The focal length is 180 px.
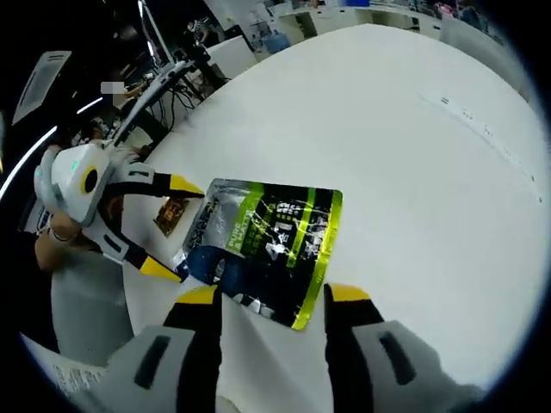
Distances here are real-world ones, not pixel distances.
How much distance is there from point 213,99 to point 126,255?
1.316ft

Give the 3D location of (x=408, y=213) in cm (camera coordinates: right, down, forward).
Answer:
(10.9, 0.6, 11.7)

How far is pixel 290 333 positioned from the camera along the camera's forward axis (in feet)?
0.376

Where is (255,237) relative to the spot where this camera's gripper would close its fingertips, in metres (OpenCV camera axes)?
(-0.028, -0.026, 0.034)

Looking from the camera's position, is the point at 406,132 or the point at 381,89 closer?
the point at 406,132

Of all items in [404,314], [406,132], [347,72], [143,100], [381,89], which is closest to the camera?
[404,314]

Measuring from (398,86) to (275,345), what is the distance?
351 mm

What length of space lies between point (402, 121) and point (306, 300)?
0.212m

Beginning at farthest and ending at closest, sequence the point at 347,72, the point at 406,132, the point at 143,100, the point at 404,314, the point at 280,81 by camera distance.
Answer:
the point at 143,100 > the point at 280,81 > the point at 347,72 > the point at 406,132 > the point at 404,314

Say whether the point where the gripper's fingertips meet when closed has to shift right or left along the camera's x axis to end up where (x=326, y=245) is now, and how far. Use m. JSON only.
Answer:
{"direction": "right", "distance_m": 0.030}

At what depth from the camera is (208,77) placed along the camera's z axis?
45.9cm

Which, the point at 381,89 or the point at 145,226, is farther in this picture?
the point at 145,226

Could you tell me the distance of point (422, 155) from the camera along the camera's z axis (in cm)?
12.9

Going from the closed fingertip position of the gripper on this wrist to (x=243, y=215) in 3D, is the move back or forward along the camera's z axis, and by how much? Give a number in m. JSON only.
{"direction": "forward", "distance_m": 0.050}

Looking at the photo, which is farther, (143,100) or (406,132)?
(143,100)

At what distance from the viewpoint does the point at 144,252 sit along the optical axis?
152 mm

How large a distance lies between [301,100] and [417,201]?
0.207m

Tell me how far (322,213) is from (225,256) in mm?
99

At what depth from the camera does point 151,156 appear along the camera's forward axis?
393 millimetres

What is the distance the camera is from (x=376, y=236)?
0.402 ft

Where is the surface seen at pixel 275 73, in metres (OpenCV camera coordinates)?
(0.005, -0.288, 0.317)

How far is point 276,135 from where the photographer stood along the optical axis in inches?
8.48

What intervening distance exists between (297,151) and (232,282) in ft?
0.489

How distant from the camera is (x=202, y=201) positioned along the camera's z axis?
216mm

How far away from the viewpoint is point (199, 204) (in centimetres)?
21.8

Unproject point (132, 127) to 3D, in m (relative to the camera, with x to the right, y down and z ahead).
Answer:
(-0.346, -0.191, 0.311)

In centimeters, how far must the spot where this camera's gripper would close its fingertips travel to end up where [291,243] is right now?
3.0
